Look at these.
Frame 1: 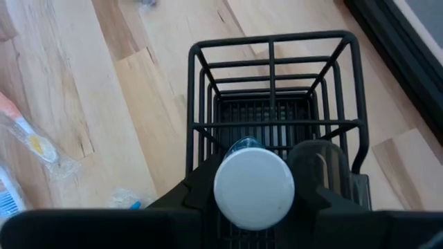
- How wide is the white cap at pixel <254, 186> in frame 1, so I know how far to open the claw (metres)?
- 0.023 m
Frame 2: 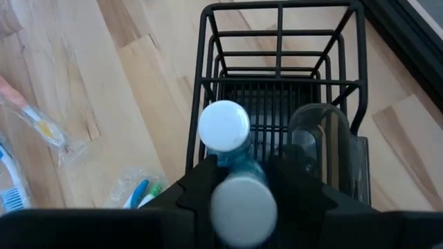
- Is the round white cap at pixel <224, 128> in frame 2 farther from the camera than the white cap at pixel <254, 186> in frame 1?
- Yes
